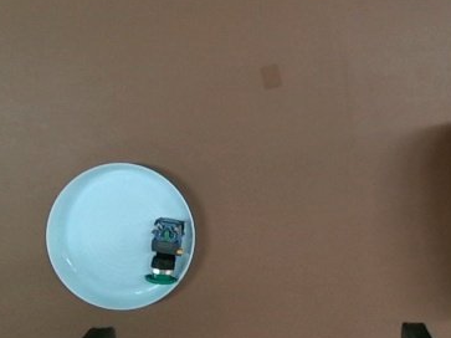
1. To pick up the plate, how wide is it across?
0.184 m.
